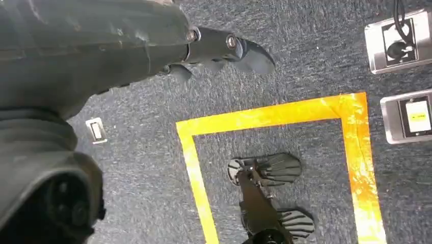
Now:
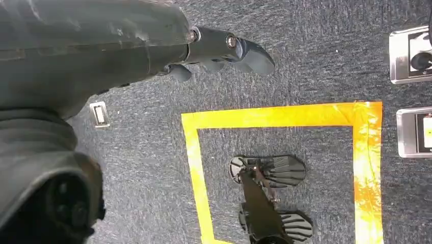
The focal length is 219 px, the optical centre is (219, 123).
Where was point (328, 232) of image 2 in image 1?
[329, 226]
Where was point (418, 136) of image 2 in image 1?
[403, 122]
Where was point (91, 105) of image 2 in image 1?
[87, 122]
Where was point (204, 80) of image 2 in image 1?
[195, 87]
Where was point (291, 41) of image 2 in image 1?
[273, 42]
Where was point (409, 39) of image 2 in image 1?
[383, 31]
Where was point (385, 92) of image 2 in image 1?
[368, 82]
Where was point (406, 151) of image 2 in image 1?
[393, 138]
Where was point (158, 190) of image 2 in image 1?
[160, 201]
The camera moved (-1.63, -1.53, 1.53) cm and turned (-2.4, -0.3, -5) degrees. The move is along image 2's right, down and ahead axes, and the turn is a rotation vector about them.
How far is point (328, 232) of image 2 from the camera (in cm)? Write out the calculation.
Same point in image 1: (329, 226)
Lens distortion: small
Corrected for the turn = (329, 226) rotated by (2.4, 0.3, 5) degrees = (319, 224)
Disparity in x = 319 − 328 = -9 px, too small to triangulate
Estimated depth ≈ 60.4 cm
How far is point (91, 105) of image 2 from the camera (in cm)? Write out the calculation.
Same point in image 1: (87, 122)
Lens distortion: small
Corrected for the turn = (87, 122) rotated by (2.4, 0.3, 5) degrees = (89, 101)
Disparity in y = 101 − 105 = -4 px, too small to triangulate
Estimated depth ≈ 96.9 cm
